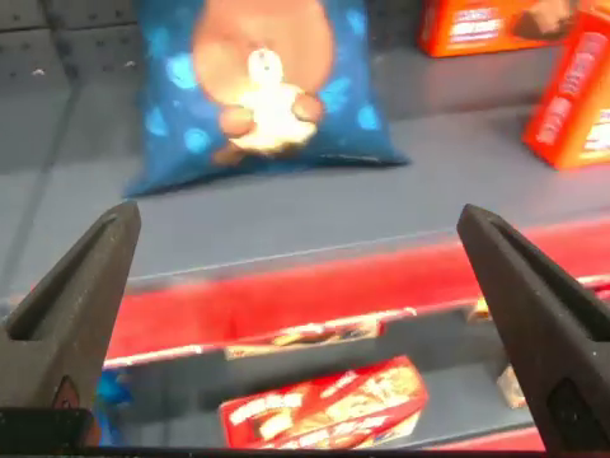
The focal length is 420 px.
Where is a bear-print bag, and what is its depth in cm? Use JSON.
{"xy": [258, 103], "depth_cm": 28.2}
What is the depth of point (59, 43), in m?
0.425
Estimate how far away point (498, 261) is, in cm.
10.3
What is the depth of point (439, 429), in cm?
60.6
